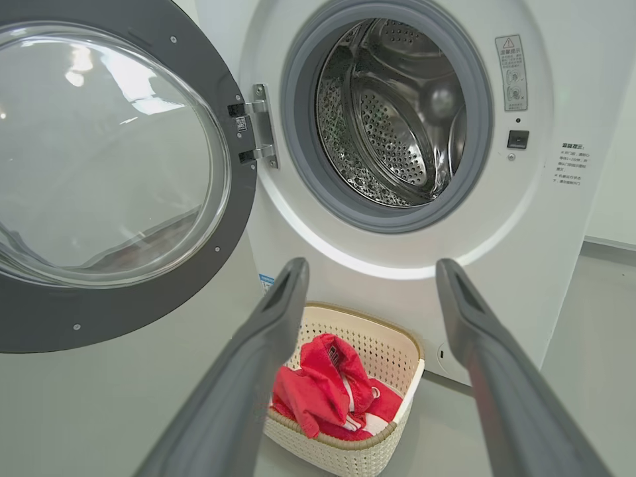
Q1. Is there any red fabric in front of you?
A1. Yes, there is red fabric in view.

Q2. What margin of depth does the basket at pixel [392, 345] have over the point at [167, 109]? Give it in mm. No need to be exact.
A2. 148 mm

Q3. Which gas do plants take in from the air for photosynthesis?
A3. Carbon dioxide

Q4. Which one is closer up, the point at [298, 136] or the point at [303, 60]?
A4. The point at [303, 60]

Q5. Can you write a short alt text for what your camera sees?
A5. A robot gripper faces an open front-loading washing machine with a laundry basket on the floor below it.

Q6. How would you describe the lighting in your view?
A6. Bright and fairly even

